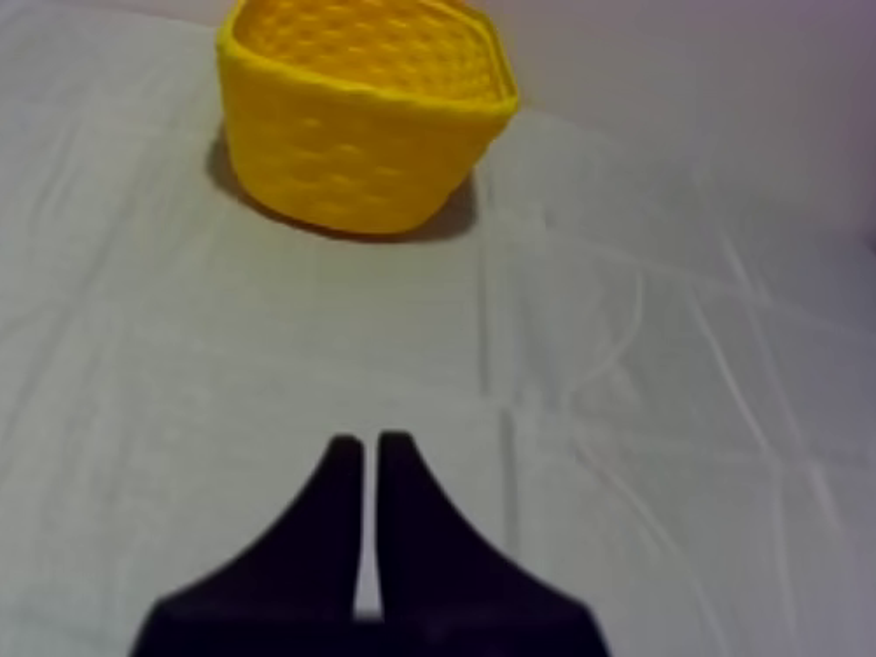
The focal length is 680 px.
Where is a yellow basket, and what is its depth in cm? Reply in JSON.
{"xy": [334, 102], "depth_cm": 33.1}
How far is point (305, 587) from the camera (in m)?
0.073
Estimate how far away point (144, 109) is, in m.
0.447
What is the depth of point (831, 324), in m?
0.514
